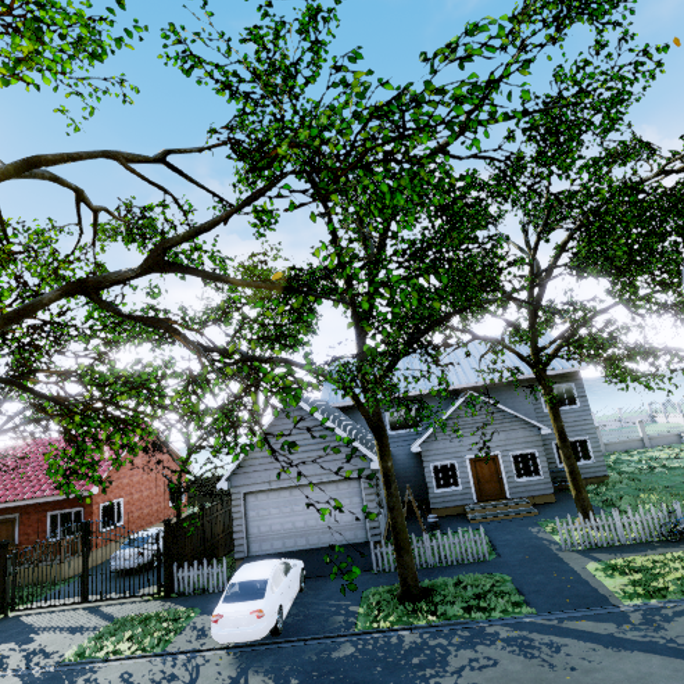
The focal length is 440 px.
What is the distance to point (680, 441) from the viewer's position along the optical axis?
3453cm

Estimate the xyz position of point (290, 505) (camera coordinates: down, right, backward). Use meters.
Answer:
(6.68, -2.08, -19.05)

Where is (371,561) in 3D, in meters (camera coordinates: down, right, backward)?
(7.97, 1.11, -17.01)

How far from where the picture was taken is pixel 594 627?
1062 cm

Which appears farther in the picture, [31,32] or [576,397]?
[576,397]

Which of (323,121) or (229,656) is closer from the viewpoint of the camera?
(323,121)

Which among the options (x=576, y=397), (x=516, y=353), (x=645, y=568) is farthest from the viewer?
(x=576, y=397)

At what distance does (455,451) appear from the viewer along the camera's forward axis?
2304 centimetres

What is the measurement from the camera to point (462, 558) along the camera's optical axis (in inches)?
630

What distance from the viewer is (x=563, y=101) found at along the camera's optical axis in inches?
393

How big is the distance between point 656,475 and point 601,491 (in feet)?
14.8

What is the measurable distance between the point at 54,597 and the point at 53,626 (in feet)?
7.04

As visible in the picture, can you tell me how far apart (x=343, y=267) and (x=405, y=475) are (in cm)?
1628

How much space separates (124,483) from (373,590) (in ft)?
59.5

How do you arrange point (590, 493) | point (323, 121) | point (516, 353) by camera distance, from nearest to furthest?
point (323, 121) → point (516, 353) → point (590, 493)

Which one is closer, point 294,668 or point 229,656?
point 294,668

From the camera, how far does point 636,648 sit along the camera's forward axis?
955 cm

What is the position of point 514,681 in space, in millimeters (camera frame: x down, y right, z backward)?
(6560, 3368, -9126)

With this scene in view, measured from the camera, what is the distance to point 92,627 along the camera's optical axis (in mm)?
15488

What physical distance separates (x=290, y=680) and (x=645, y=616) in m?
8.30

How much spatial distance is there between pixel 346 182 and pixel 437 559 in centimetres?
1451

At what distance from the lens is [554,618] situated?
1142 centimetres

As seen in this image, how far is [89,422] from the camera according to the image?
26.5 feet
